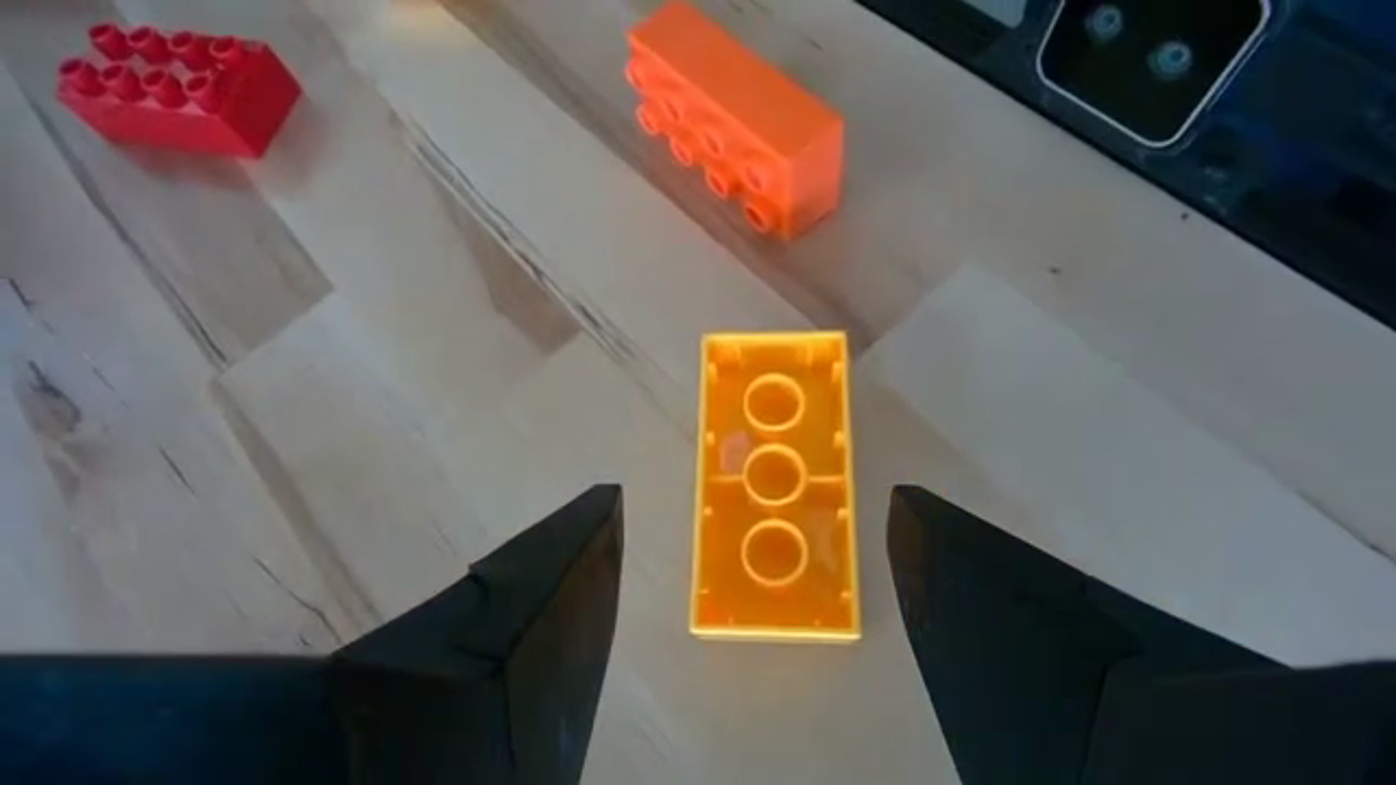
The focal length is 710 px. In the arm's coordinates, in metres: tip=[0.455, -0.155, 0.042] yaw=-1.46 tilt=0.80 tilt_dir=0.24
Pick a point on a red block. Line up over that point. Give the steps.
Red block: pixel (186, 90)
Spot straight below the gripper: (778, 567)
Offset right in the picture ~ -0.174 m
Offset up in the picture ~ 0.150 m
Picture right, in the arm's axes = (cos(yaw), sin(yaw)) = (cos(-1.46), sin(-1.46)) = (0.111, -0.994)
Picture up, in the arm's axes = (-sin(yaw), cos(yaw)) = (0.994, 0.111)
Move = offset right * picture right + offset up * picture up = -0.174 * (0.111, -0.994) + 0.150 * (0.994, 0.111) = (0.130, 0.190) m
Goal = tip + move = (0.455, -0.155) + (0.130, 0.190) = (0.585, 0.035) m
Length of the move = sqrt(0.130**2 + 0.190**2) = 0.230 m
Already lined up (within 0.02 m)? 0.230 >= 0.02, so no
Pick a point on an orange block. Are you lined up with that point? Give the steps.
Orange block: pixel (749, 127)
Spot straight below the gripper: (778, 567)
Offset right in the picture ~ -0.001 m
Offset up in the picture ~ 0.105 m
Picture right, in the arm's axes = (cos(yaw), sin(yaw)) = (cos(-1.46), sin(-1.46)) = (0.111, -0.994)
Picture up, in the arm's axes = (-sin(yaw), cos(yaw)) = (0.994, 0.111)
Move = offset right * picture right + offset up * picture up = -0.001 * (0.111, -0.994) + 0.105 * (0.994, 0.111) = (0.104, 0.013) m
Goal = tip + move = (0.455, -0.155) + (0.104, 0.013) = (0.559, -0.142) m
Length of the move = sqrt(0.104**2 + 0.013**2) = 0.105 m
Lined up (within 0.02 m)? 0.105 >= 0.02, so no
